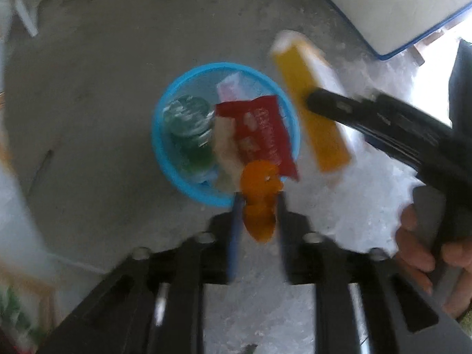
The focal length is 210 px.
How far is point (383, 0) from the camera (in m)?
0.685
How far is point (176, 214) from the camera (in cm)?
47.7
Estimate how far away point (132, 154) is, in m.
0.467
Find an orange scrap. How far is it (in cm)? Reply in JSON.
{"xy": [259, 202], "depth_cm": 11.9}
